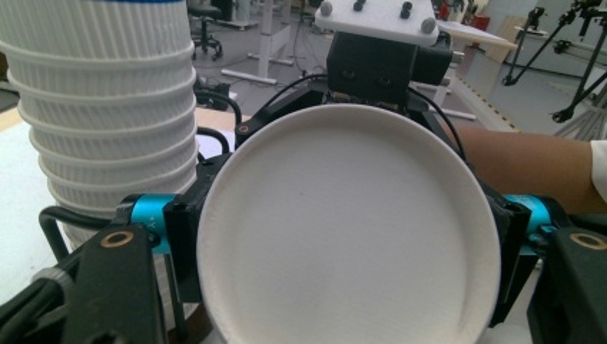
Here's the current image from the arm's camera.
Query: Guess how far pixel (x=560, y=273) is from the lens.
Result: Approximately 59 millimeters.
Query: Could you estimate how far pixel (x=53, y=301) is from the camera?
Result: 60 millimeters.
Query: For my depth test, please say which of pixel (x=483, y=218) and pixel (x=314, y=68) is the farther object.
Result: Pixel (x=314, y=68) is further away.
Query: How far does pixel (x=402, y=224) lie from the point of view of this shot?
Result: Roughly 74 millimeters.
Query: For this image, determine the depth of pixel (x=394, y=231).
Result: It's 73 millimeters away.
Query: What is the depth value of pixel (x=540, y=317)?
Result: 67 millimeters from the camera.
